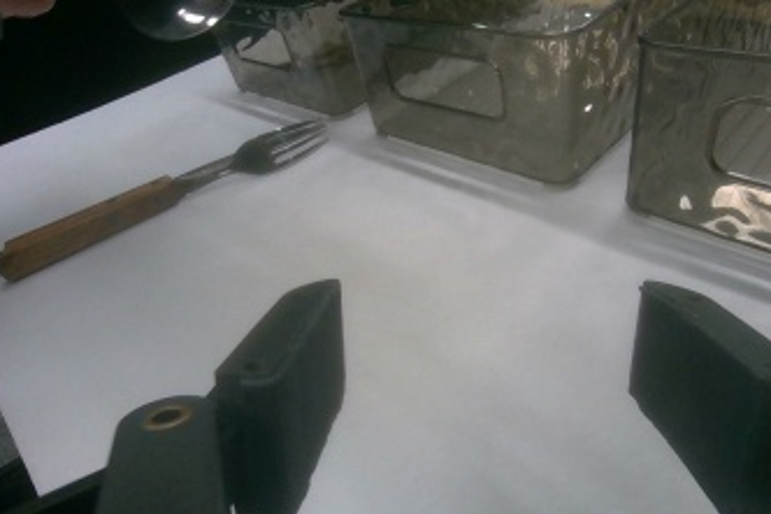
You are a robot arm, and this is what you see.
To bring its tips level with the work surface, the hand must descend 0.07 meters.
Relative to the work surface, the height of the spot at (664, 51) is 0.08 meters.
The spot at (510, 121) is 0.03 meters above the work surface.
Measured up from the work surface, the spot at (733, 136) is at 0.04 meters.
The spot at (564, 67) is 0.06 meters above the work surface.
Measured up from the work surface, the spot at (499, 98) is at 0.04 meters.
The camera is 0.15 meters above the work surface.
